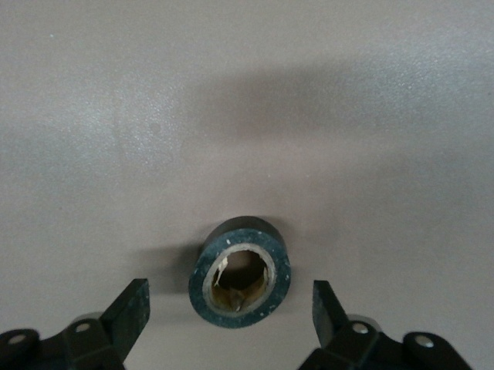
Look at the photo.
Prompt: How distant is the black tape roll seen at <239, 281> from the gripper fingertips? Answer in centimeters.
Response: 1.2 cm

